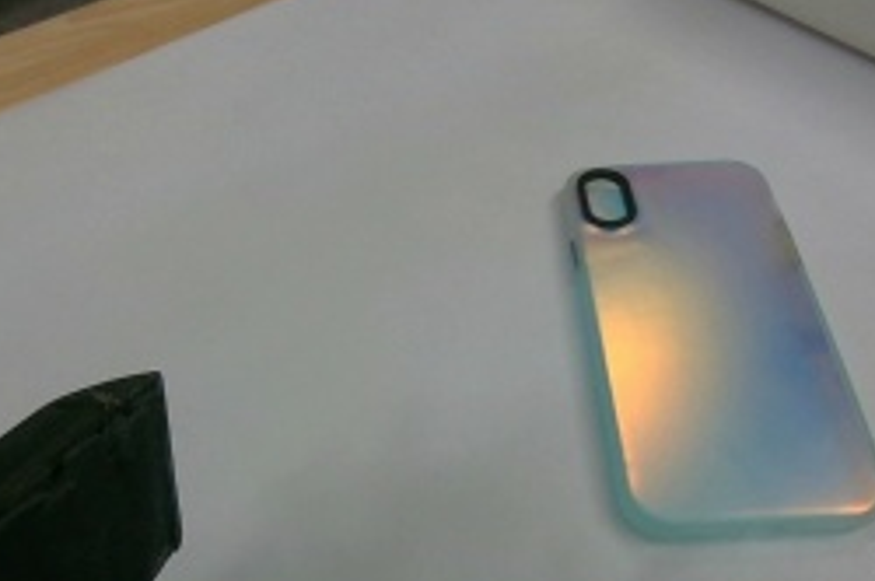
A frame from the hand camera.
> For a two-finger grasp, how wide is the frosted phone case?
8.1cm
